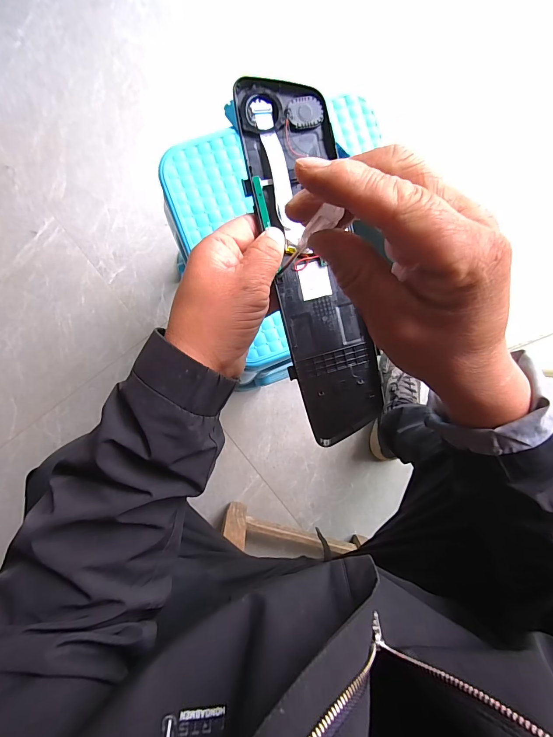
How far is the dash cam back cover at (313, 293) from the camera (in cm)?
27.5
